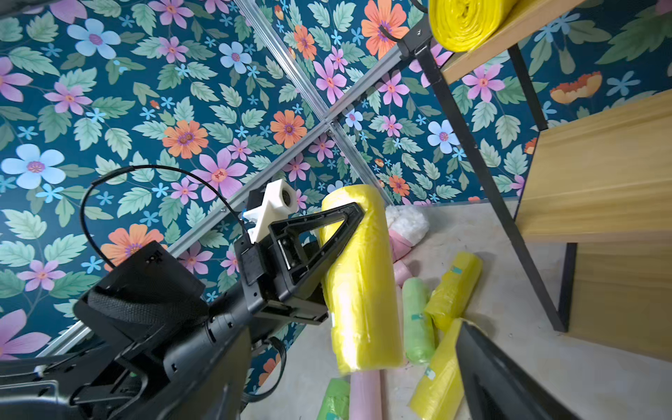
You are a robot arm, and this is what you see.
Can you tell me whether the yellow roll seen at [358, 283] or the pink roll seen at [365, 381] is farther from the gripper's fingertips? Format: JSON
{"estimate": "pink roll"}
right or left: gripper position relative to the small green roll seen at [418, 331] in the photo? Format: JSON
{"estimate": "left"}
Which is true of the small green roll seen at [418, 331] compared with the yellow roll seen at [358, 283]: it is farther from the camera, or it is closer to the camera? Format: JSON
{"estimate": "farther"}
